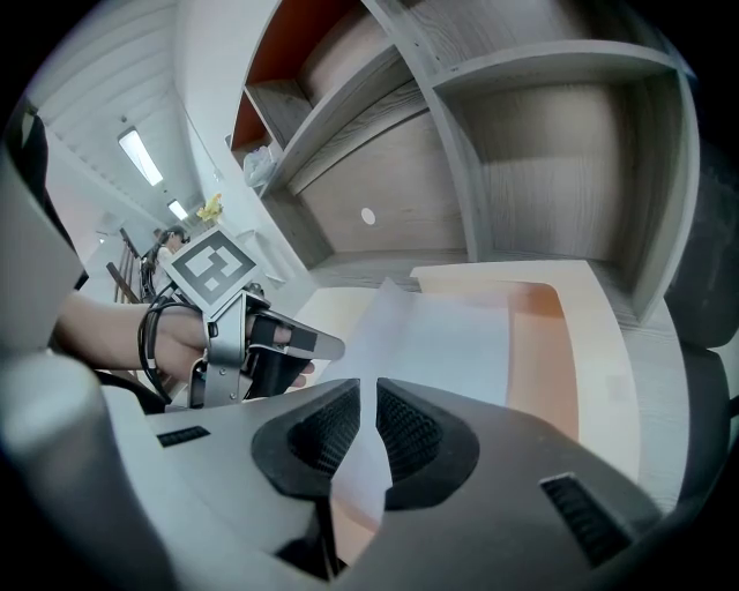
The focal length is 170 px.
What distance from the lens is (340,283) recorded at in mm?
476

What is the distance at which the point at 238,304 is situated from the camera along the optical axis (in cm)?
11.5

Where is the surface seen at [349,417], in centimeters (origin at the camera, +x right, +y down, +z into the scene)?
(-1.1, 7.3, 9.0)

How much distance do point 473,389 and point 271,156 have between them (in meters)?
0.566

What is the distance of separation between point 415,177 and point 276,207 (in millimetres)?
512

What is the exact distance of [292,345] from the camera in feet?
0.497

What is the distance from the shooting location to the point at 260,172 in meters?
0.344

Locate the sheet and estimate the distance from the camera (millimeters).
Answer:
[440, 341], 216 millimeters

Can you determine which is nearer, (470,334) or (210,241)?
(210,241)

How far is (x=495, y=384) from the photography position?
14.2 centimetres

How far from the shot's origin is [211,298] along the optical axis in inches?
4.02

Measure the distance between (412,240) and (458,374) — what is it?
0.340 m

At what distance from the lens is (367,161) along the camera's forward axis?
13.19 inches

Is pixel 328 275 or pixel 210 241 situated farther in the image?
pixel 328 275

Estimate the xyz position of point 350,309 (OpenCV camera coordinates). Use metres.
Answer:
(-0.034, 0.030, 0.345)

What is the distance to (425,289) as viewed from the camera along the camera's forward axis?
0.286 m

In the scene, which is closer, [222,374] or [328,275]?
[222,374]
